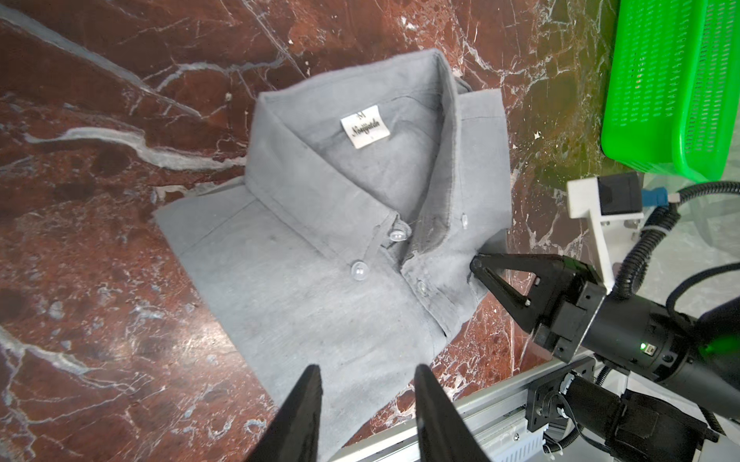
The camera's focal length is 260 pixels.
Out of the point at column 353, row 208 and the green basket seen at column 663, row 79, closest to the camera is the point at column 353, row 208.
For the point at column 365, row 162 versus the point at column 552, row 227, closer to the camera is the point at column 365, row 162.
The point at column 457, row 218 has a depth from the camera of 24.8 cm.
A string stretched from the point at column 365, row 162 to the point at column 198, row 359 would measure 17.7 cm.
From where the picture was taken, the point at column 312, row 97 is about 18.4 cm away.
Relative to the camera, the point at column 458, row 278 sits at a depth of 26.5 cm.
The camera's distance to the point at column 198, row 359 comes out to 17.7 cm.
